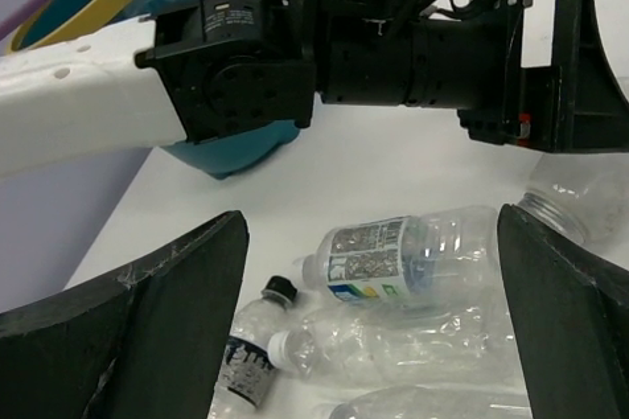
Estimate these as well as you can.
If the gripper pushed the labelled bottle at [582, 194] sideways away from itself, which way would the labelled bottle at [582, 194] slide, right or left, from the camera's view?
right
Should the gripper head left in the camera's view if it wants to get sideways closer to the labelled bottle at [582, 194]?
no
